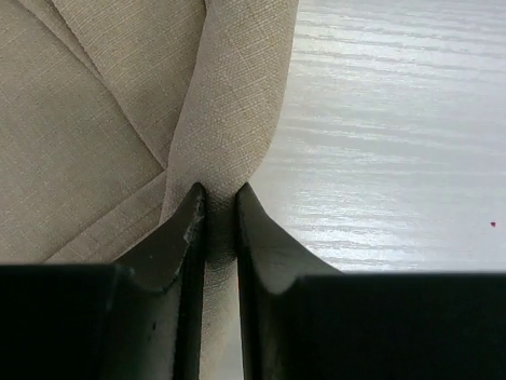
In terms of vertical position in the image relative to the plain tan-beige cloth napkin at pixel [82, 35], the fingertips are further down.
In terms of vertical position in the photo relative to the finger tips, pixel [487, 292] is further down.
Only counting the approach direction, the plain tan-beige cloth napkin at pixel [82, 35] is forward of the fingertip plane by 47 millimeters.
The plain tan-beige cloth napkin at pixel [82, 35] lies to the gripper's left.
